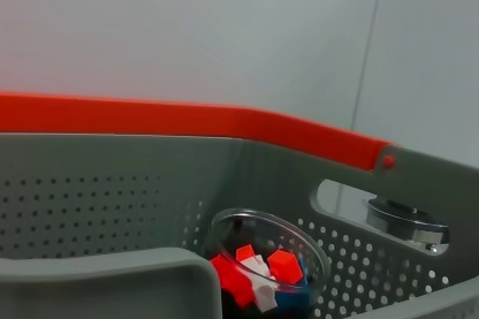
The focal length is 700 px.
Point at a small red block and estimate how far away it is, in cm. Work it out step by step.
Location: (286, 270)
Edges: (272, 253), (299, 280)
Size in pixels = sqrt((299 - 272)^2 + (280 - 253)^2) = 38 px
True size: about 2.2 cm
Distance from the camera = focal length * true size / size in pixels = 700 * 2.2 / 38 = 40.5 cm
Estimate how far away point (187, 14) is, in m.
0.509
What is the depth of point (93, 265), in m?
0.168
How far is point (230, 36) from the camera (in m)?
0.546
